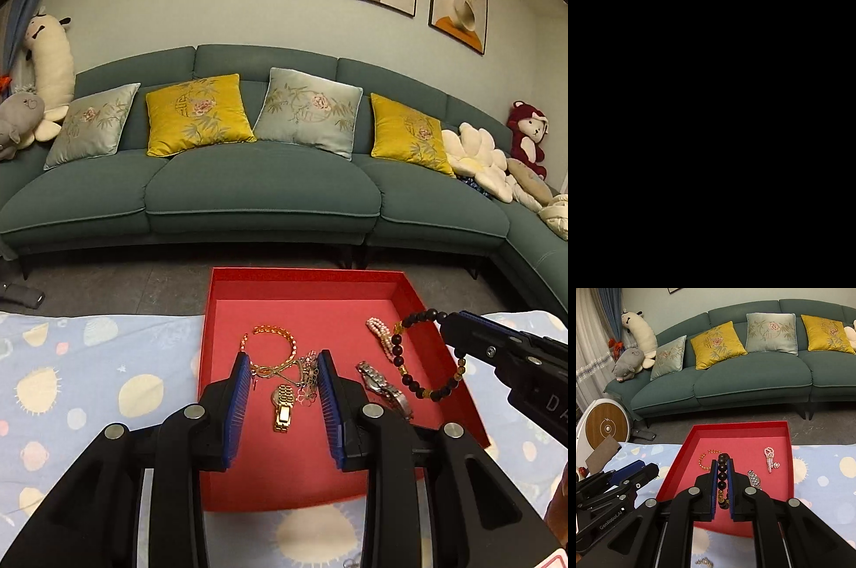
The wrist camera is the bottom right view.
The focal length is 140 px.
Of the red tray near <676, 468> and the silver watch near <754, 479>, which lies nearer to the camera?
silver watch

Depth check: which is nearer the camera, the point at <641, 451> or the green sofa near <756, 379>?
point at <641, 451>

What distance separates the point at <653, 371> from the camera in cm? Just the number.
124.1

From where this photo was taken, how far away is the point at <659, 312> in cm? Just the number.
118.0

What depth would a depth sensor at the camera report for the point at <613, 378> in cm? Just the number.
120.0

